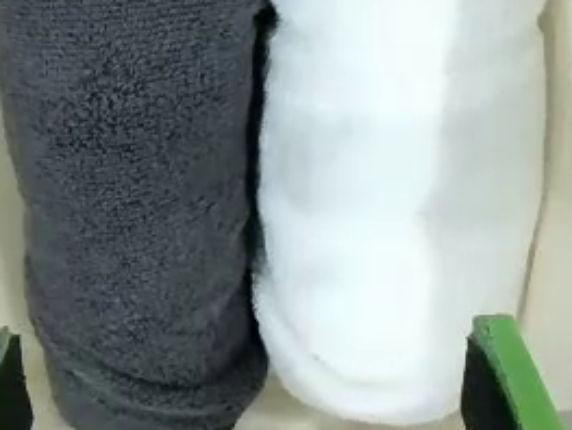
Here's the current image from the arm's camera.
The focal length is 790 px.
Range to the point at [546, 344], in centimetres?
Estimated at 20.3 centimetres.

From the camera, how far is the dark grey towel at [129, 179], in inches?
About 7.9 inches from the camera.

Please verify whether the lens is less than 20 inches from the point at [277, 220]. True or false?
True

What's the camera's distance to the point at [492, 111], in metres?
Looks like 0.197 metres.

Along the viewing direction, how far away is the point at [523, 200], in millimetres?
The point at [523, 200] sits about 212 millimetres away.

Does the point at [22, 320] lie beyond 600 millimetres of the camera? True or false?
False

